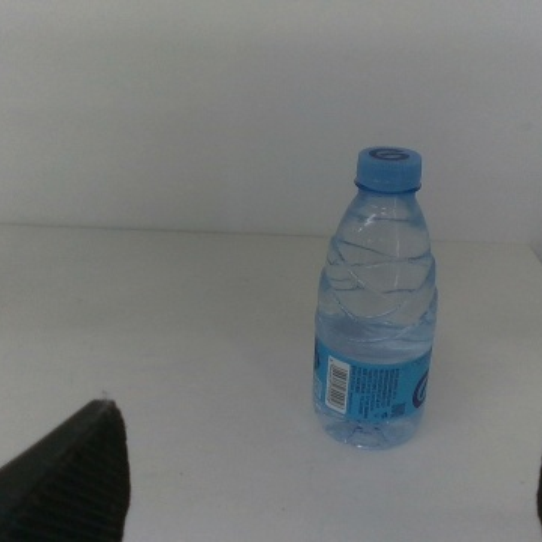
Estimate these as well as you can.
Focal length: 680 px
Lining the jaws up with the blue cap requires a translation of 1.4in right and 0.3in up.
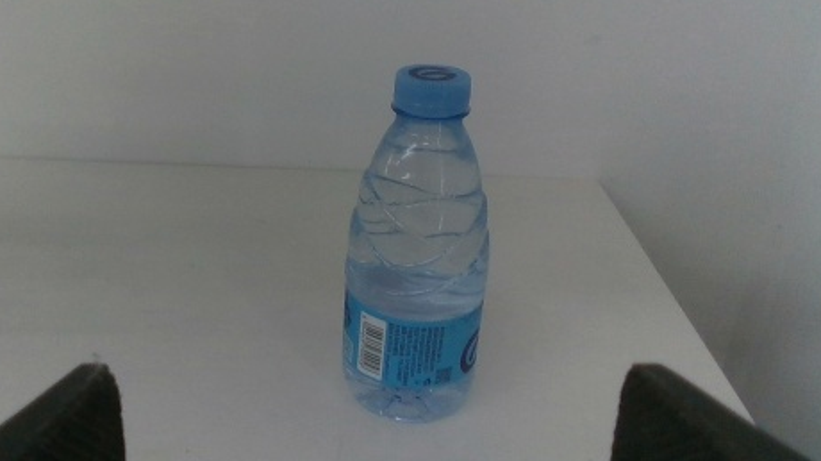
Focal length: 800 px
Lining the jaws up with the blue cap requires a translation of 1.4in right and 0.3in up.
